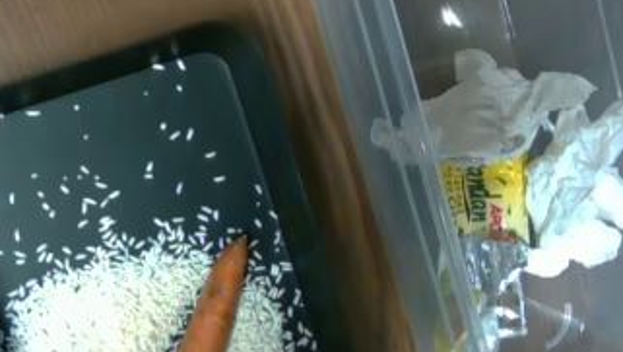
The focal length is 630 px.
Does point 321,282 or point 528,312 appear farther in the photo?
point 528,312

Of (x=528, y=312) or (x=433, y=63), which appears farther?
(x=528, y=312)

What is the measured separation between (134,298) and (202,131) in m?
0.098

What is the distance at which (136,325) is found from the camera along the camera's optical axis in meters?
0.331

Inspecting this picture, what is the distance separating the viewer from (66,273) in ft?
1.046

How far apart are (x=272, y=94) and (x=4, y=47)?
0.138 metres

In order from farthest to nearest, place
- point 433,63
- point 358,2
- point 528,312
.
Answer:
point 528,312 > point 433,63 > point 358,2

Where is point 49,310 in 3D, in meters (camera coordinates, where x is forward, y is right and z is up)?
(0.317, -0.139, -0.071)

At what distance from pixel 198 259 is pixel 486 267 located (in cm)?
17.0

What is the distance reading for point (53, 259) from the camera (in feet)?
1.038

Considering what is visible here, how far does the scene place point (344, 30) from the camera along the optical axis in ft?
1.083

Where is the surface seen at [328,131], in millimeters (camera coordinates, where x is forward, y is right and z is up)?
(363, 9, 25)

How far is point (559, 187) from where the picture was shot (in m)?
0.349

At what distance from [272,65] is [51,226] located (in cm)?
14.7

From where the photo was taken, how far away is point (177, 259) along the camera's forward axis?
0.337m

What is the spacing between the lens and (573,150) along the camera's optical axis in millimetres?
338

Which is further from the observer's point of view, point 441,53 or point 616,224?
point 441,53

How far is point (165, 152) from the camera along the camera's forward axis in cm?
33.2

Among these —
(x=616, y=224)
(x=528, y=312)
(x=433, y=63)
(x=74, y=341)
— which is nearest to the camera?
(x=74, y=341)

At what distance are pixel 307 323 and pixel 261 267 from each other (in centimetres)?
4.5

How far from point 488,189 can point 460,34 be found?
92 mm

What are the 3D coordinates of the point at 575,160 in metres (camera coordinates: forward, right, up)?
(0.339, 0.133, 0.007)

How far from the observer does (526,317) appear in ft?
1.350
